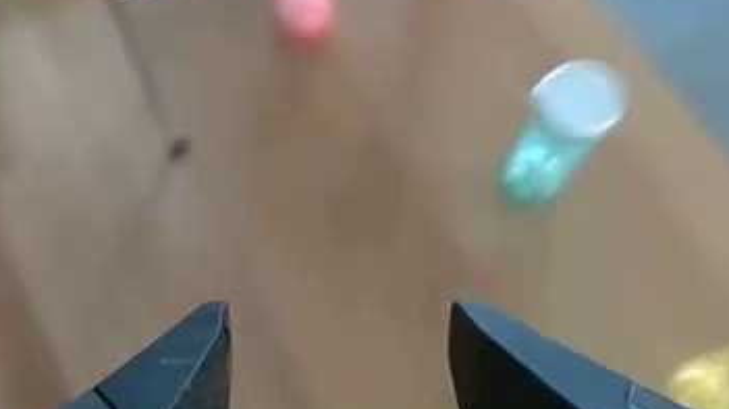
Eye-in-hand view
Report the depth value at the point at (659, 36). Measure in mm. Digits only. 1566
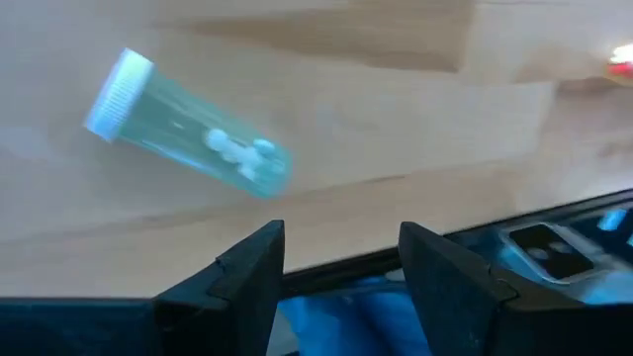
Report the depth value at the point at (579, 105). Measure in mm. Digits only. 204
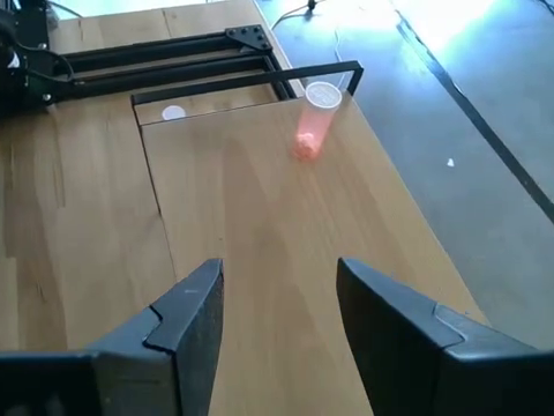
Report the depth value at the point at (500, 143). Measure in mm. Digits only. 1796
